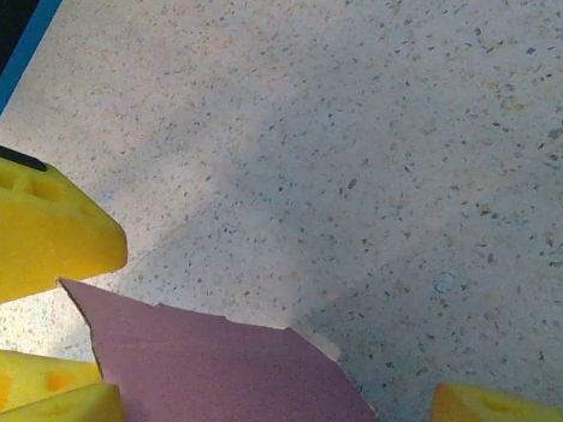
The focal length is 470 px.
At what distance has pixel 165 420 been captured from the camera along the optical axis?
101 mm

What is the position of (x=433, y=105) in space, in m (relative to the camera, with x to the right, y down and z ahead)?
(0.069, -0.048, 0.216)

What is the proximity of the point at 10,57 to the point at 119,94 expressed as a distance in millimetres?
265

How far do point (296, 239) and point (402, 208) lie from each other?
55 millimetres

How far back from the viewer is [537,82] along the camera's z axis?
0.194m

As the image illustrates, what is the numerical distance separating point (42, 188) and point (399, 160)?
14.8 centimetres

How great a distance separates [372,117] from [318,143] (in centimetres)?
3.1

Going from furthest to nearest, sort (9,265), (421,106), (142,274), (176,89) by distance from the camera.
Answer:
(176,89) > (142,274) > (421,106) > (9,265)

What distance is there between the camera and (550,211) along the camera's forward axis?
0.178m

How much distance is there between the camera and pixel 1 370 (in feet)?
0.300

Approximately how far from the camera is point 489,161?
0.196 metres

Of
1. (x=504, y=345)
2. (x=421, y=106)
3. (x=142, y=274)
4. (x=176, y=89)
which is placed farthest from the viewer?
(x=176, y=89)

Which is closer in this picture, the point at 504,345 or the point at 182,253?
the point at 504,345

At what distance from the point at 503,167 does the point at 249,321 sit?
0.137 meters

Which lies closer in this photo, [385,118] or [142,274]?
[385,118]

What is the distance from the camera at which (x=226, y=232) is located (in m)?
0.263

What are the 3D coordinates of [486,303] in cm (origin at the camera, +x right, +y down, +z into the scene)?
(7.9, 3.6, 18.1)

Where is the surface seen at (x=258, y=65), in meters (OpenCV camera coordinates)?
(-0.014, -0.087, 0.286)

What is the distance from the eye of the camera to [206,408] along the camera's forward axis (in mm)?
114

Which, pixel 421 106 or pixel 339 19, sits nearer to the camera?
pixel 421 106

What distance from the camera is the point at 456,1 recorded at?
0.225 m

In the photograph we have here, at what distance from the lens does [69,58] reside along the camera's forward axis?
42.4 centimetres
